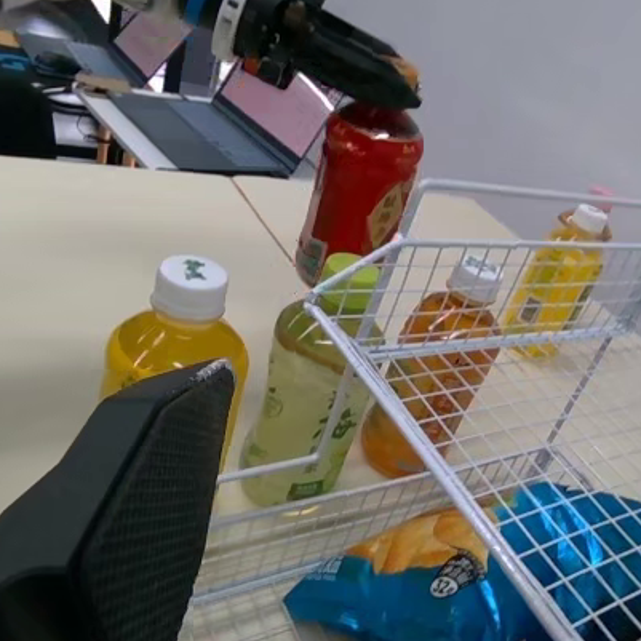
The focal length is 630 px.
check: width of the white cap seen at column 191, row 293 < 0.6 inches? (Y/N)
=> N
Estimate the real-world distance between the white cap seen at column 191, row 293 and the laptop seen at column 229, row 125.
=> approx 41.2 inches
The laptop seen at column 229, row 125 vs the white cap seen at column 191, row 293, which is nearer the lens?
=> Looks like the white cap.
